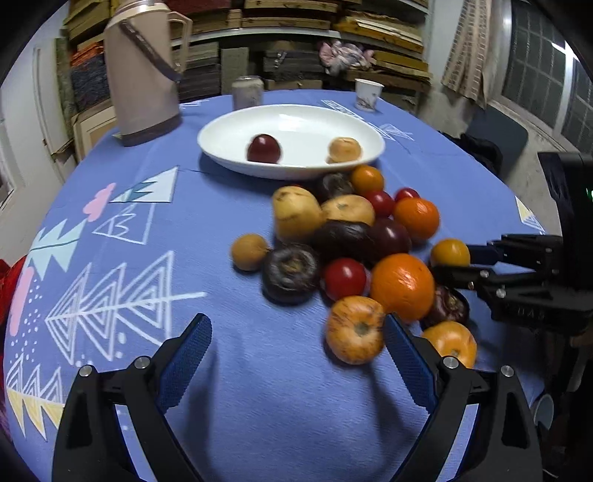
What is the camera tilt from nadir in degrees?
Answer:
About 42°
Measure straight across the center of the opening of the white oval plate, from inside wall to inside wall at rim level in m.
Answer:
About 0.245 metres
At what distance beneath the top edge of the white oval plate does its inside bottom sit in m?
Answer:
About 0.033 metres
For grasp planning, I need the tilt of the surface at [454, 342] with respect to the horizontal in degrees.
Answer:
About 8°
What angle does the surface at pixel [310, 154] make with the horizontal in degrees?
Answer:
About 1°
